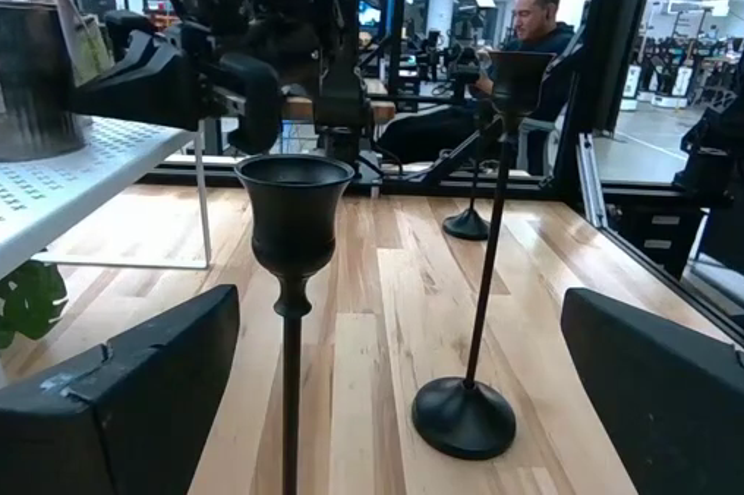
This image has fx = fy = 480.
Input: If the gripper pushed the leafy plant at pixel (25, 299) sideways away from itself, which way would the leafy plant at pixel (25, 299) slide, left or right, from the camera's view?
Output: Left.
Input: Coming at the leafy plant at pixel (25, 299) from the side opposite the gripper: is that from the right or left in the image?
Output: Left.
